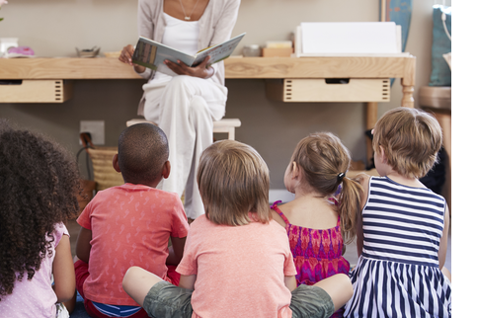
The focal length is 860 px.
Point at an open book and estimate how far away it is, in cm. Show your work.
Location: (166, 52)
Opposite edges: (132, 57), (235, 48)
Span in pixels = √((235 - 132)² + (57 - 48)²) = 103 px
Actual span ≈ 39.5 cm
Depth = focal length × actual span / span in pixels = 860 × 39.5 / 103 = 329.8 cm
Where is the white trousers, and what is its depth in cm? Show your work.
Location: (185, 129)
Opposite edges: (184, 76), (189, 217)
Span in pixels = √((189 - 184)² + (217 - 76)²) = 141 px
Actual span ≈ 56.1 cm
Depth = focal length × actual span / span in pixels = 860 × 56.1 / 141 = 342.2 cm
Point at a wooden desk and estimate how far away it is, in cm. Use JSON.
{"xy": [126, 72], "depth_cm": 371.5}
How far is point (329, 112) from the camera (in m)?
4.419
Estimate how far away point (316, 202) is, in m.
2.388
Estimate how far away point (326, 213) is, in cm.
238.3
